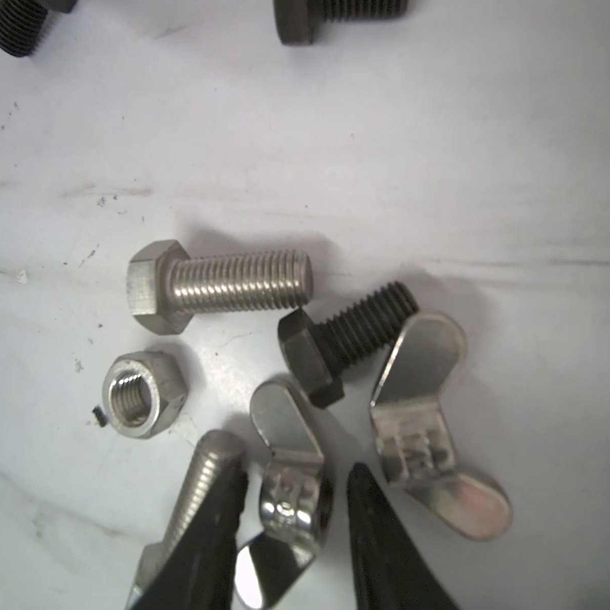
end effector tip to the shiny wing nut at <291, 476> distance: 0.5 centimetres
